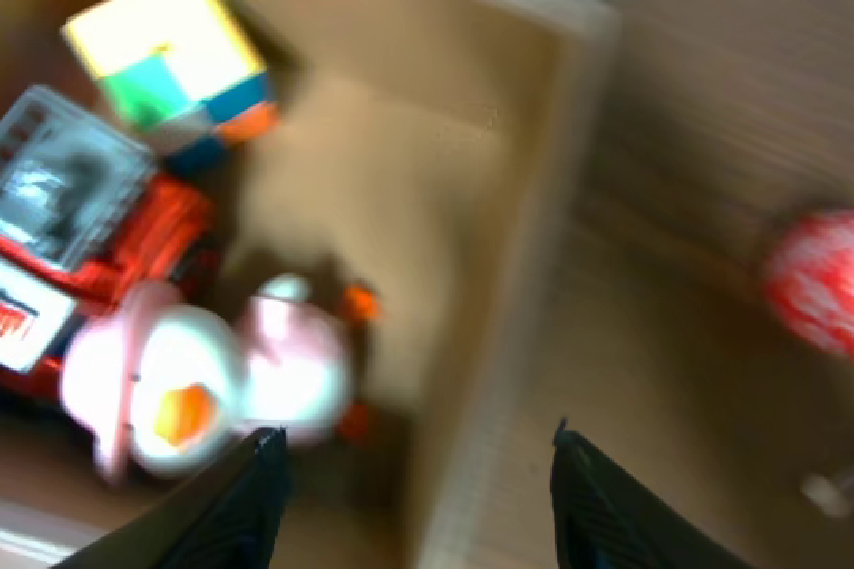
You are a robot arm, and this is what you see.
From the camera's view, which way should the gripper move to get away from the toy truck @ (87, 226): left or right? Right.
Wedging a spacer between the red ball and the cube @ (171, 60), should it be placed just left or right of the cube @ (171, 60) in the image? Right.
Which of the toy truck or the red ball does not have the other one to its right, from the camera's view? The red ball.
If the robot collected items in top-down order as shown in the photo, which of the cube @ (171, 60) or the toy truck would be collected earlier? The cube.
